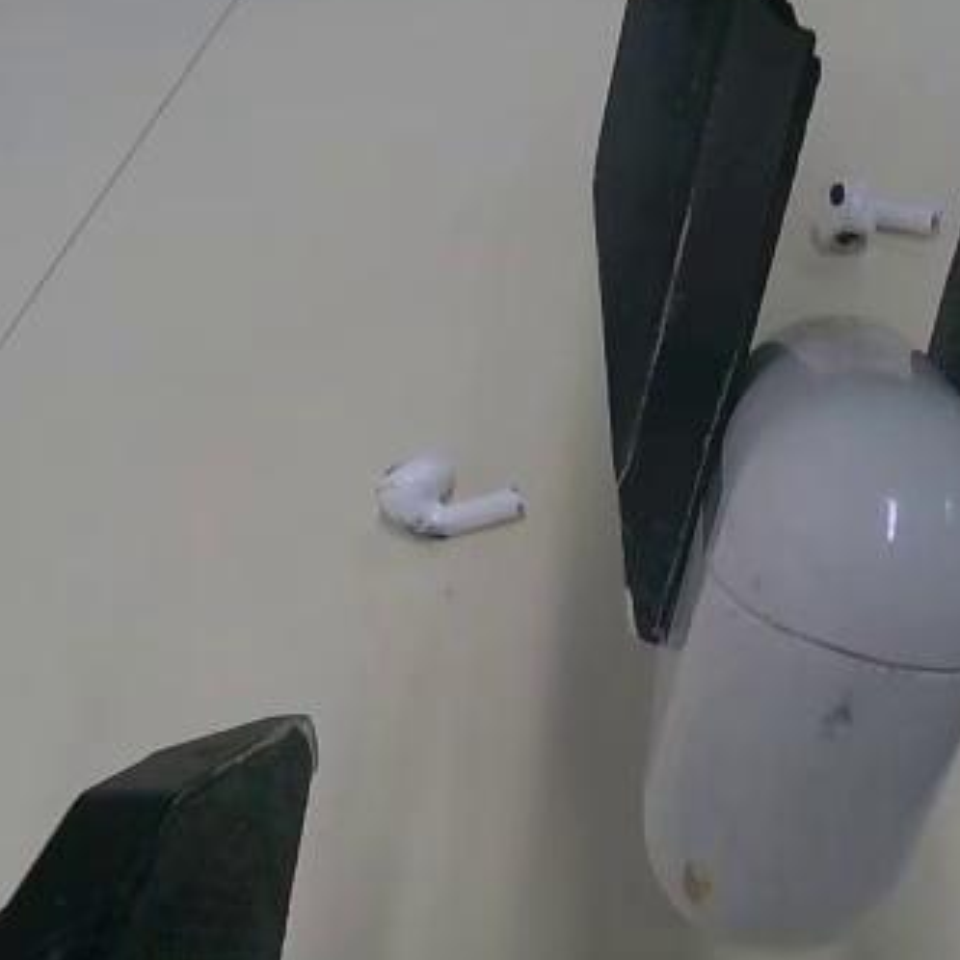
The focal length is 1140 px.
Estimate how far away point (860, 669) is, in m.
0.079
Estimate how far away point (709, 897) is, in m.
0.091
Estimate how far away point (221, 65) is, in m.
0.377
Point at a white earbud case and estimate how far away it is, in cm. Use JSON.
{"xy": [831, 637], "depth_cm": 7.8}
